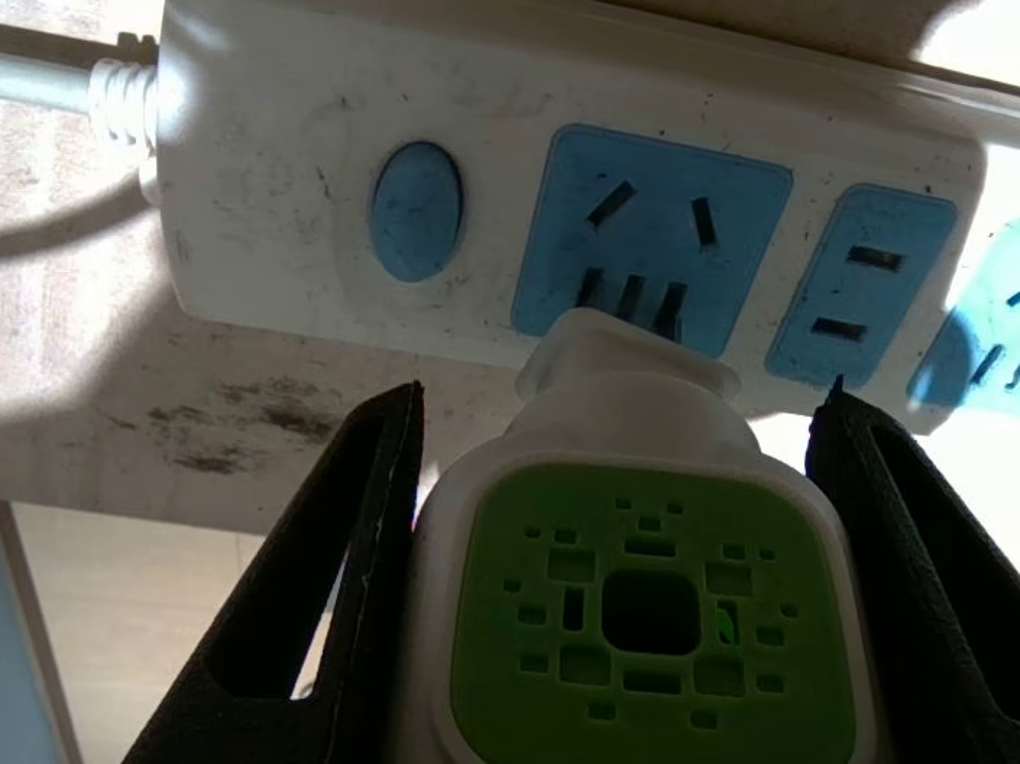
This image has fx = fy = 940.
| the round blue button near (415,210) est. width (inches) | 0.5 |
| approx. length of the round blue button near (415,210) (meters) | 0.021 |
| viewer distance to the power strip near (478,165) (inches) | 5.4 |
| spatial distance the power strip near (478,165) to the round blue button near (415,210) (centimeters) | 1.1 |
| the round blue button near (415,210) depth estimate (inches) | 5.5 |
